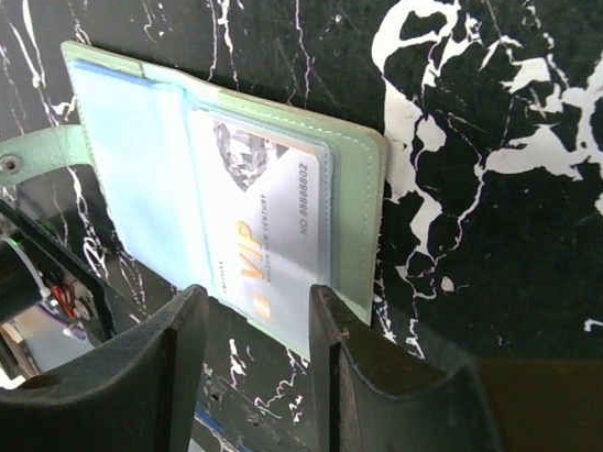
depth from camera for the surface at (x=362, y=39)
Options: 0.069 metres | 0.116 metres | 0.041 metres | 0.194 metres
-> 0.116 metres
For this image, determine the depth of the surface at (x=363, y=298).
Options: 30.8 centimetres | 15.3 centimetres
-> 15.3 centimetres
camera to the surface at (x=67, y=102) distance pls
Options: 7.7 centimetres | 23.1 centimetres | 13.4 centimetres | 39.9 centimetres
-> 23.1 centimetres
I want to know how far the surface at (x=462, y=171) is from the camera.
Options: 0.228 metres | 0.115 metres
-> 0.115 metres
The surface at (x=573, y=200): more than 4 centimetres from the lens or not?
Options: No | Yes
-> Yes
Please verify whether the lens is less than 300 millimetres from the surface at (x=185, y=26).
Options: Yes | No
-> Yes
